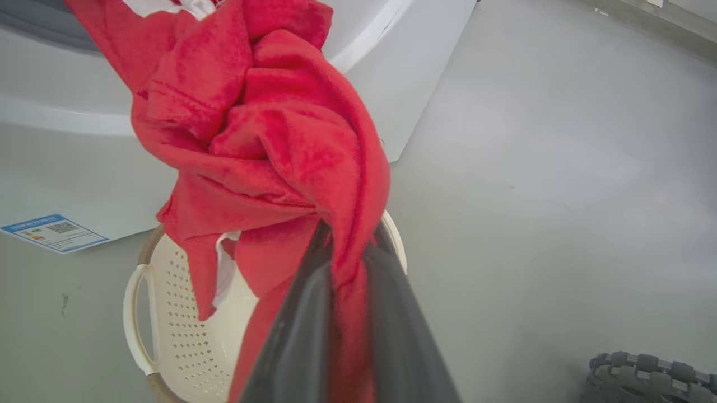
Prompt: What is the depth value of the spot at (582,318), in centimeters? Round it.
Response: Close to 48 cm.

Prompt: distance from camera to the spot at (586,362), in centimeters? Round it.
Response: That's 44 cm.

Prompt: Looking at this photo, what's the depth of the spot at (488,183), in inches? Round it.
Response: The spot at (488,183) sits about 24 in away.

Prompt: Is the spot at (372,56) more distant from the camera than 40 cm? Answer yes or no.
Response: no

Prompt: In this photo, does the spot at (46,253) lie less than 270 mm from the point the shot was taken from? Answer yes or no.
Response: no

